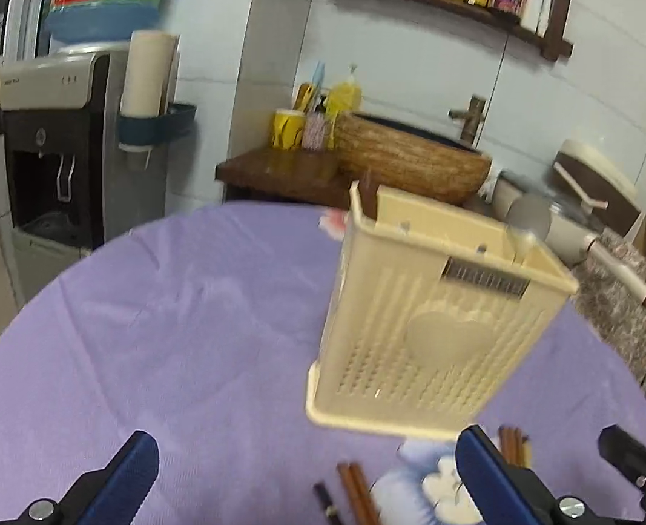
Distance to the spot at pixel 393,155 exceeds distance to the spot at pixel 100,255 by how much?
Around 13.8 inches
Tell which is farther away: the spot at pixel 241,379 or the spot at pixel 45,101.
The spot at pixel 45,101
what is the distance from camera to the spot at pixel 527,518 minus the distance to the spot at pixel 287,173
Around -28.8 inches
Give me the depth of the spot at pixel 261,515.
Around 7.0 inches
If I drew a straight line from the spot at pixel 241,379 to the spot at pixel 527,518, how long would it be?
Around 9.4 inches
